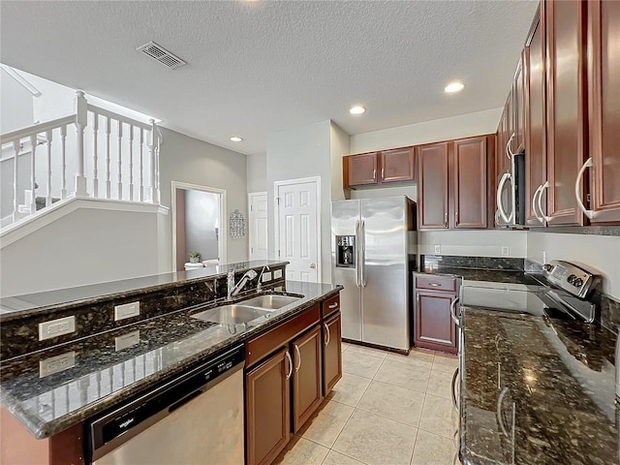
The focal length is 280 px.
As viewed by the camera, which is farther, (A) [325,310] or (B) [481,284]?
(B) [481,284]

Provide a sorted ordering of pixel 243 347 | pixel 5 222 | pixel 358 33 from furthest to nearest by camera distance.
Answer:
pixel 5 222, pixel 358 33, pixel 243 347

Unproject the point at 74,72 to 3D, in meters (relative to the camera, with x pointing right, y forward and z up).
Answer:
(-2.20, 2.64, 1.50)

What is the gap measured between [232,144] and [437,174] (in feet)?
11.1

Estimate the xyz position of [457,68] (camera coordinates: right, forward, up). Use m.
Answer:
(1.37, 2.62, 1.52)

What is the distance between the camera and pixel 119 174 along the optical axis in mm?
3213

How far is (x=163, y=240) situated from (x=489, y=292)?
13.2ft

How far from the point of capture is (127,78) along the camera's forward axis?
2766 millimetres

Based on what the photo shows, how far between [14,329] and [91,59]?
7.92ft

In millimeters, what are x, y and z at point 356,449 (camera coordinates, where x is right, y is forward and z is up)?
(315, 1895, -1456)

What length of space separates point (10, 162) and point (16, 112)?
1422 mm

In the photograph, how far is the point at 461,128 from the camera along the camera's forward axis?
3.69 meters

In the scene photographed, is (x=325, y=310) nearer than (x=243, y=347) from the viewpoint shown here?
No

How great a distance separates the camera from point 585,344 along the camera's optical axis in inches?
50.1

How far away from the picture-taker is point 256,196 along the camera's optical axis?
5.57 m

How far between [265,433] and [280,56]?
2775 mm

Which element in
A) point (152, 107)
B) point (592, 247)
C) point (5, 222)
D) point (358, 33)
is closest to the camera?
point (592, 247)

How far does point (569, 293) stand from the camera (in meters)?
1.77

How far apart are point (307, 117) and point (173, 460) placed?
3.60 metres

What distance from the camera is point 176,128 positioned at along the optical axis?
13.6 ft

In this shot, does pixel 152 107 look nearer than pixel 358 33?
No

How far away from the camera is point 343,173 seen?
411 centimetres

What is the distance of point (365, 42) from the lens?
88.8 inches
